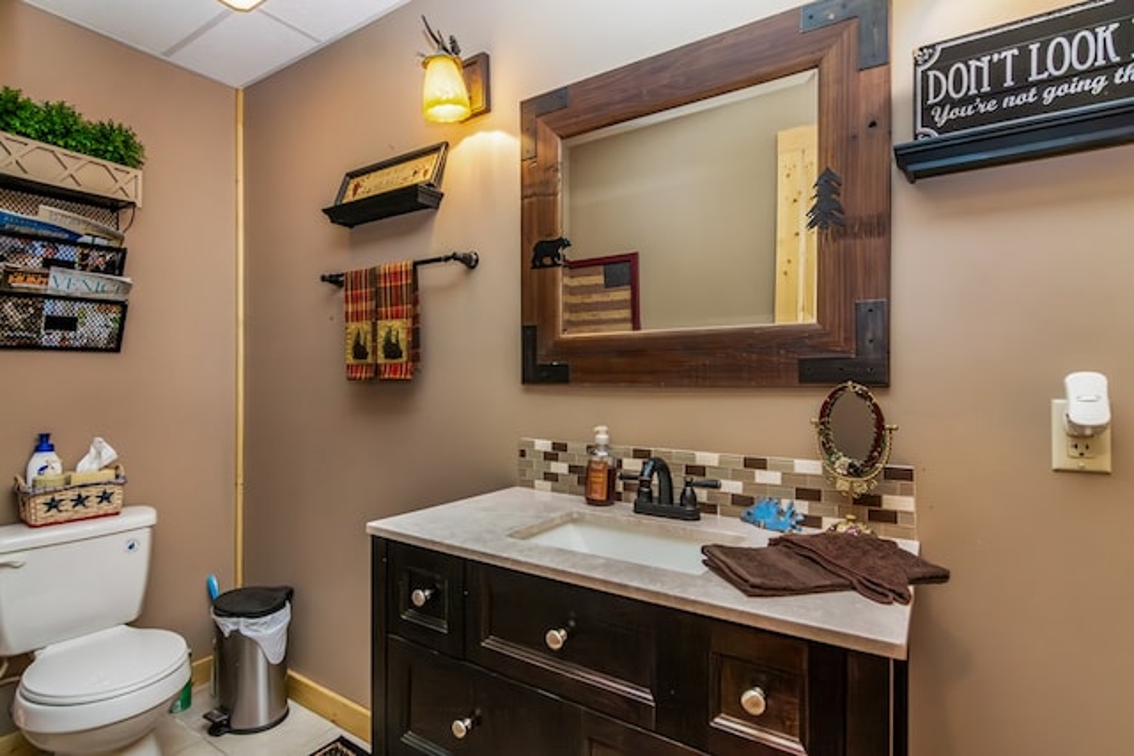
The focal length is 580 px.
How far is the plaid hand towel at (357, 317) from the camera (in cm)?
198.9
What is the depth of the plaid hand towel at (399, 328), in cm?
189.2
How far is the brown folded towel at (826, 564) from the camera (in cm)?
93.0
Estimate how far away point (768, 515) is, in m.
1.24
